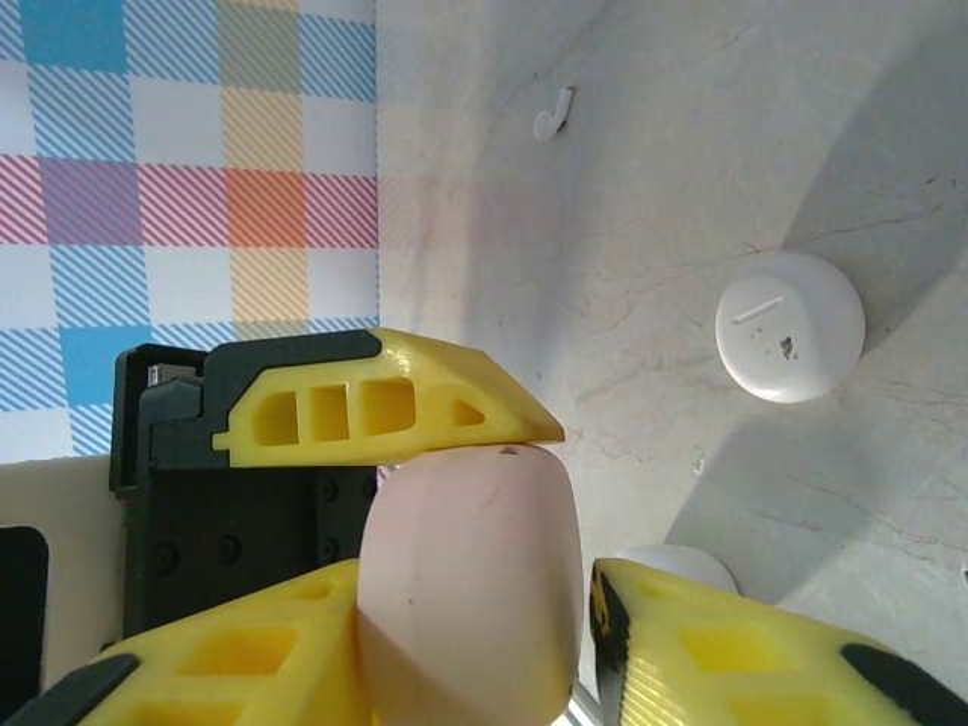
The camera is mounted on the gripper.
Prompt: I need the width of the white case.
Response: 5 cm

Prompt: Let me know the depth of the white case.
Response: 19 cm

